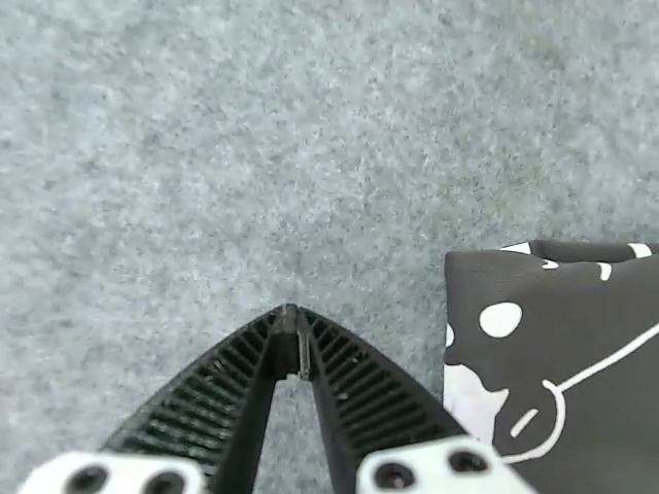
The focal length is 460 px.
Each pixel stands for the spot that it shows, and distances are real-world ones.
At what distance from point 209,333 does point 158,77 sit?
0.08 meters

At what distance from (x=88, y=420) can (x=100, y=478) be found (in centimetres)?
7.8

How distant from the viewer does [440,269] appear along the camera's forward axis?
153 millimetres

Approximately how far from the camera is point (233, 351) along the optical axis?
0.357 ft

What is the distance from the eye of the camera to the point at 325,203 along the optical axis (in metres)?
0.15

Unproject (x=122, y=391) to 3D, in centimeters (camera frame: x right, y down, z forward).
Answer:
(-6.1, 4.2, 13.9)

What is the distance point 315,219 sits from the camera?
0.15 metres

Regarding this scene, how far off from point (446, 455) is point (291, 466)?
0.08m

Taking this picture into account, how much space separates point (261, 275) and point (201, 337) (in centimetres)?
2.6

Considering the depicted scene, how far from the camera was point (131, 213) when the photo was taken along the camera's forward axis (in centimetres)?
14.0

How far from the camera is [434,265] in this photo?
0.15 metres

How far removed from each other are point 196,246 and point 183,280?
1.1cm

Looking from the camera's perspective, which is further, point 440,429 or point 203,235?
point 203,235

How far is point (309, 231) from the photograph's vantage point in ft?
0.48

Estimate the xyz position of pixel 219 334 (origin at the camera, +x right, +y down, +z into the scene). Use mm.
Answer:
(-33, 26, 143)

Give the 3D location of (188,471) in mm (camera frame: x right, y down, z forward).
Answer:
(-22, 35, 73)

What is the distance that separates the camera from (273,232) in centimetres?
14.5

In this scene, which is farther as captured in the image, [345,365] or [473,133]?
[473,133]

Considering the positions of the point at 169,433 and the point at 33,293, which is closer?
the point at 169,433

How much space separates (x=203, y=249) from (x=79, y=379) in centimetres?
5.2

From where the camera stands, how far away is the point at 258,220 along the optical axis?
5.70 inches
